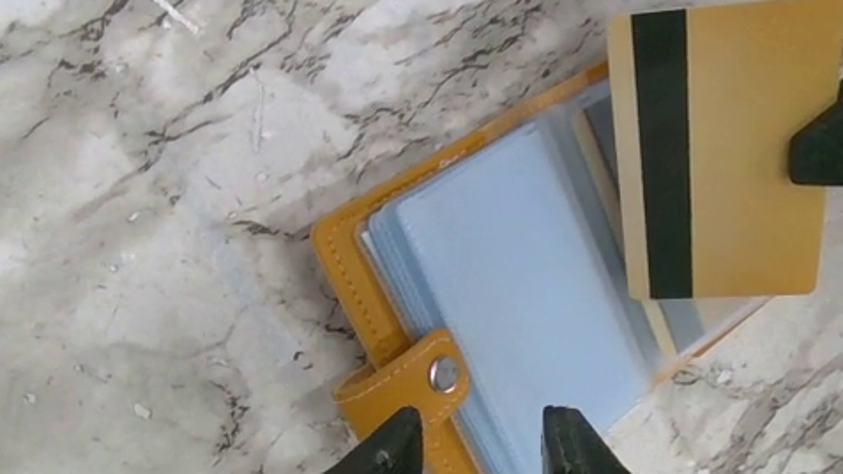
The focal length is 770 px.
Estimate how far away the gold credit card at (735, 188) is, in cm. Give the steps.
Physical size ≈ 7.5 cm
Edge pixels: (724, 6), (743, 295)
Apparent size = √((743 − 724)² + (295 − 6)²) = 290 px
Depth = focal length × physical size / apparent size = 770 × 7.5 / 290 = 19.9 cm
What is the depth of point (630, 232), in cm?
20.9
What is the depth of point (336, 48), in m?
0.196
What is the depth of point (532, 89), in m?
0.225
